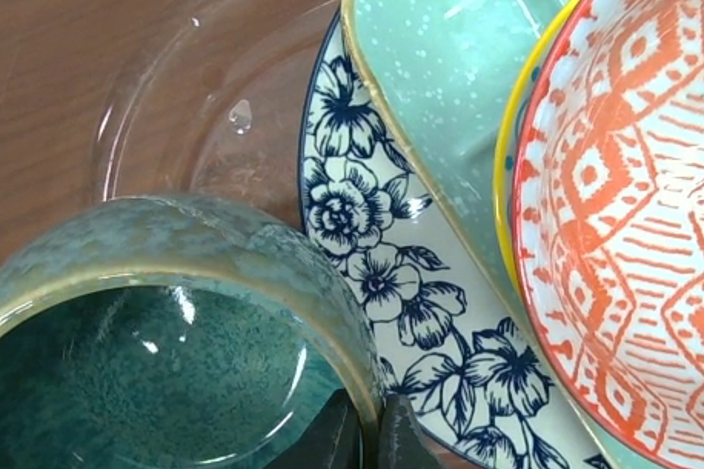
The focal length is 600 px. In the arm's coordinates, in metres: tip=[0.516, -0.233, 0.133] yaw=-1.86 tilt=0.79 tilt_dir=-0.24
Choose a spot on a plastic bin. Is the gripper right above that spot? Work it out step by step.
Plastic bin: at (211, 102)
Where the gripper would land: (371, 405)
Error right in the image ~ -0.078 m
Error up in the image ~ 0.104 m
Image right, in the arm's axes = (cos(yaw), sin(yaw)) = (cos(-1.86), sin(-1.86)) = (-0.285, -0.958)
Image up, in the arm's axes = (-sin(yaw), cos(yaw)) = (0.958, -0.285)
Move = error right * image right + error up * image up = -0.078 * (-0.285, -0.958) + 0.104 * (0.958, -0.285) = (0.122, 0.045) m
Target = tip + move = (0.516, -0.233) + (0.122, 0.045) = (0.638, -0.188) m
Length of the move = sqrt(0.122**2 + 0.045**2) = 0.130 m
Lined up (within 0.02 m)? 0.130 >= 0.02, so no
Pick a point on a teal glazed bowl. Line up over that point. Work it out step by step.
Teal glazed bowl: at (134, 395)
Where the gripper would land: (371, 405)
Error right in the image ~ -0.062 m
Error up in the image ~ 0.000 m
Image right, in the arm's axes = (cos(yaw), sin(yaw)) = (cos(-1.86), sin(-1.86)) = (-0.285, -0.958)
Image up, in the arm's axes = (-sin(yaw), cos(yaw)) = (0.958, -0.285)
Move = error right * image right + error up * image up = -0.062 * (-0.285, -0.958) + 0.000 * (0.958, -0.285) = (0.018, 0.059) m
Target = tip + move = (0.516, -0.233) + (0.018, 0.059) = (0.534, -0.174) m
Length of the move = sqrt(0.018**2 + 0.059**2) = 0.062 m
Lined up before the move (within 0.02 m)? 0.062 >= 0.02, so no
